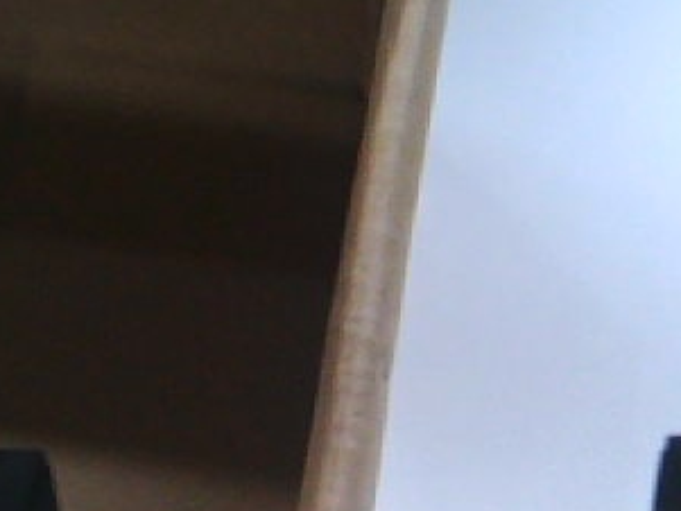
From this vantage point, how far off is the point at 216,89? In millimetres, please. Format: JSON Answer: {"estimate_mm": 411}
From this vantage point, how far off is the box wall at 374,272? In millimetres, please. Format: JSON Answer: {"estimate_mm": 122}
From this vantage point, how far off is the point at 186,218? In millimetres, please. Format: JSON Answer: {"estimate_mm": 393}
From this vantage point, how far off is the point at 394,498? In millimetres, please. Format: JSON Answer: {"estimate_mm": 406}
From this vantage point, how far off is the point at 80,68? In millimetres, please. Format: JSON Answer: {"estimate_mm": 418}
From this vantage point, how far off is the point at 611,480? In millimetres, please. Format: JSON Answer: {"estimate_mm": 405}
